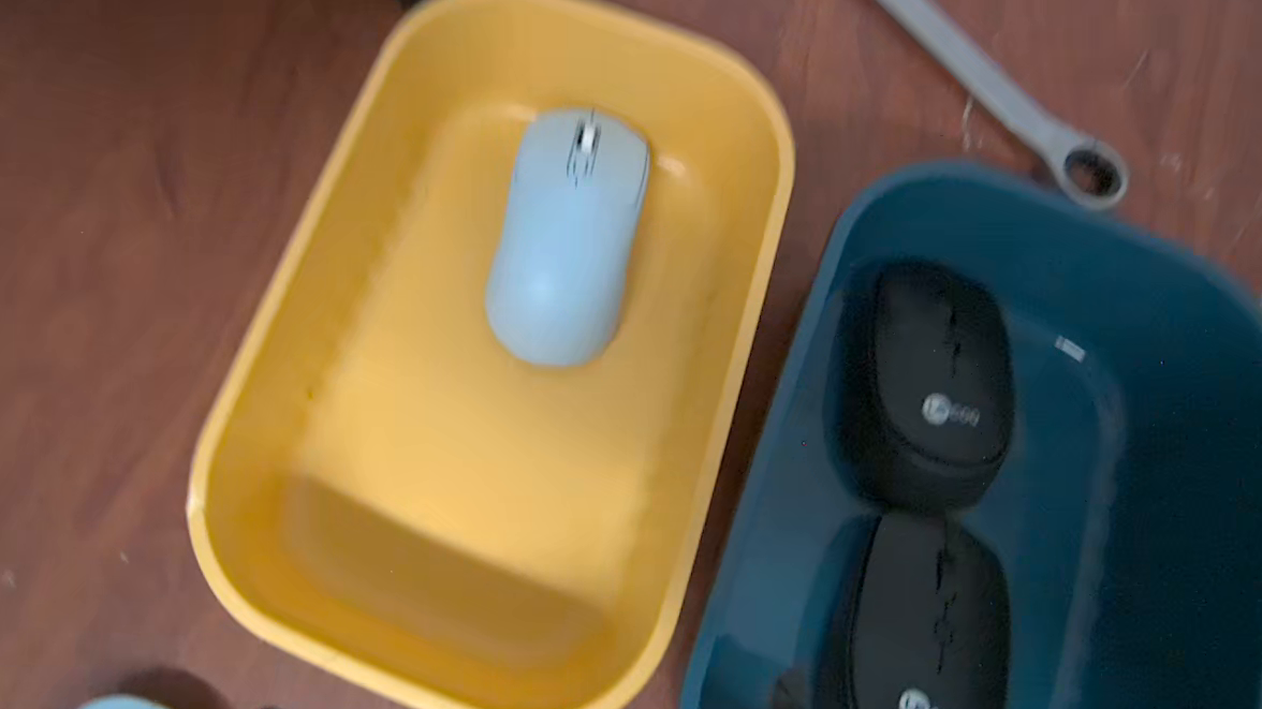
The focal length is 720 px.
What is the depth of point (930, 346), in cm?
28.5
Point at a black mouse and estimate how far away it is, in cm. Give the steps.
Position in the image: (927, 400)
Edge pixels: (923, 509), (932, 263)
Apparent size = √((932 - 923)² + (509 - 263)²) = 246 px
Actual size ≈ 9.5 cm
Distance from the camera = focal length × actual size / apparent size = 720 × 9.5 / 246 = 27.8 cm
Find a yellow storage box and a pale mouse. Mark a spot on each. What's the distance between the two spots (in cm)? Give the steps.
Yellow storage box: at (449, 507), depth ≈ 29.3 cm
Pale mouse: at (584, 159), depth ≈ 30.3 cm
Offset in the image plane ≈ 14.5 cm
Depth offset = 30.3 - 29.3 = 1.0 cm
Distance = √(offset in the image plane² + depth offset²) = √(14.5² + 1.0²) = 14.5 cm
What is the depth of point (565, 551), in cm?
28.9
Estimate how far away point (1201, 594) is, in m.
0.25
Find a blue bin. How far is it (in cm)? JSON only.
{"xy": [1135, 517], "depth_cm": 28.5}
